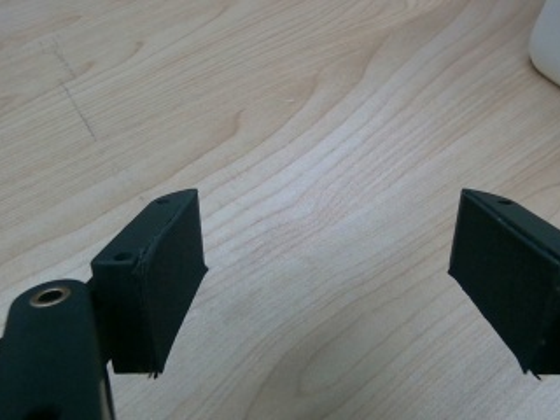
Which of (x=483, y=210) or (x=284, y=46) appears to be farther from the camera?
(x=284, y=46)

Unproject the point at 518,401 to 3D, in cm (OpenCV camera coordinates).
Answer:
(8.0, 6.4, 12.2)

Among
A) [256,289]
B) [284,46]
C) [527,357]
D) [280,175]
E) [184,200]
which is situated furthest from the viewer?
[284,46]

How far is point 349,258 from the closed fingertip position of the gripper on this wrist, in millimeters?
49

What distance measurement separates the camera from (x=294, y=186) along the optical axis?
176 mm

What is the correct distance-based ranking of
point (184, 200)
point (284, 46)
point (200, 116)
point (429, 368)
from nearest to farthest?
point (184, 200) < point (429, 368) < point (200, 116) < point (284, 46)

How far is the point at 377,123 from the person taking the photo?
7.63 inches

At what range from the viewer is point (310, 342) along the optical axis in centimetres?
13.7

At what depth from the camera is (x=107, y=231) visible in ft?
0.56

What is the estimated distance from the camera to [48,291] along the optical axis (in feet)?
0.24

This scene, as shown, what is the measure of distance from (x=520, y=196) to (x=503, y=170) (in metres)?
0.01

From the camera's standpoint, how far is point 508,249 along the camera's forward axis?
82 millimetres

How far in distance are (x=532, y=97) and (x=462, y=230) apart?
14.7 centimetres

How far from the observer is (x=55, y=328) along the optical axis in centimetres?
6.2

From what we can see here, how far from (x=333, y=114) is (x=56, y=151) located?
14.3 centimetres

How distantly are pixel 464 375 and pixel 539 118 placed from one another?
5.50 inches

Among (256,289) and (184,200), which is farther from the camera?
(256,289)

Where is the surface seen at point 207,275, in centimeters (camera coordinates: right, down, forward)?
(-2.9, 2.6, 15.5)

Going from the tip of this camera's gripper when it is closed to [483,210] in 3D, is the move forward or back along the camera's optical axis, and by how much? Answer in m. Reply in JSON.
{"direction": "back", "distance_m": 0.021}

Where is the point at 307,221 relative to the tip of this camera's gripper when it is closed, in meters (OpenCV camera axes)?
(-0.003, 0.003, 0.054)

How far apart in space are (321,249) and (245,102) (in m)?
0.10

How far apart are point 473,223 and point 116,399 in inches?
5.03

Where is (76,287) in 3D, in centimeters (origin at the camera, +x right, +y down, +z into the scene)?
(-3.8, 1.5, 7.2)

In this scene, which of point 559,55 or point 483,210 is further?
point 559,55

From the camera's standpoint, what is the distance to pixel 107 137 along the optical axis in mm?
202

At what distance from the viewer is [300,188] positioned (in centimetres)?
17.5

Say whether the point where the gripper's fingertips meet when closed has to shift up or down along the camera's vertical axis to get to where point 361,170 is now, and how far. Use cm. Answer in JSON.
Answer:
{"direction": "up", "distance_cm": 2.1}
